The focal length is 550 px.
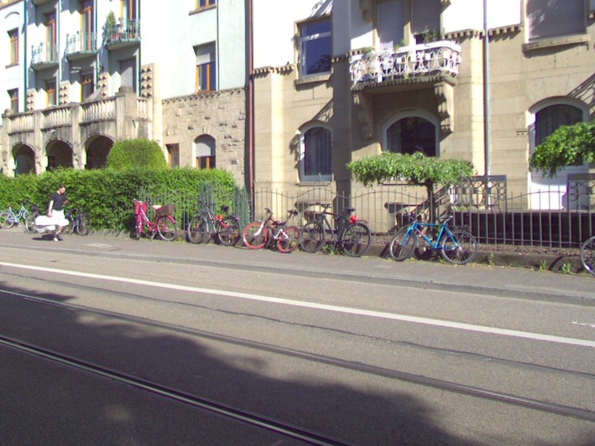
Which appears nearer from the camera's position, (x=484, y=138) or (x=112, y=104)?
(x=484, y=138)

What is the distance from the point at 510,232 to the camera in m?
12.9

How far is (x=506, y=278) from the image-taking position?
954 centimetres

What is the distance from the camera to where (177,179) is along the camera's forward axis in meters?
17.0

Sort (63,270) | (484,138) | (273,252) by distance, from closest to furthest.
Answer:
(63,270), (273,252), (484,138)

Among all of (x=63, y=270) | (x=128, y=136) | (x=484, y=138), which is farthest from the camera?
(x=128, y=136)

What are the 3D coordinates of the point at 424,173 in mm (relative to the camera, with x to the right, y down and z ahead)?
(2785, -1085, 12852)

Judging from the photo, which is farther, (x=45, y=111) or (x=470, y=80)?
(x=45, y=111)

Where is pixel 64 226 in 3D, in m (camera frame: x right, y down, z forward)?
(-6.73, 0.13, 15.31)

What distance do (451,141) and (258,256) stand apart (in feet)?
25.0

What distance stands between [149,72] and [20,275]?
15.0 meters

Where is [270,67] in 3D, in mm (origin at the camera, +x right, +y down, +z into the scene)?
(-984, -5504, 19878)

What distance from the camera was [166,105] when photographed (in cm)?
2310

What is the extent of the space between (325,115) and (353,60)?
254cm

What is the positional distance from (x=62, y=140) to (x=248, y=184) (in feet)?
31.1

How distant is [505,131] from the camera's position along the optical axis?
16.3 meters

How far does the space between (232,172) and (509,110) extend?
990cm

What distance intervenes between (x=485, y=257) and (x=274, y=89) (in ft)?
37.7

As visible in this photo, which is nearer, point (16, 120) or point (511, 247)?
point (511, 247)

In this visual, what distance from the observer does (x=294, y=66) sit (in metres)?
19.7

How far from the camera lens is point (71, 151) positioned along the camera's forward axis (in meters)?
26.1

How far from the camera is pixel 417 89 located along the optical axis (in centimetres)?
1702

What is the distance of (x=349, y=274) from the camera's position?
9.74 metres
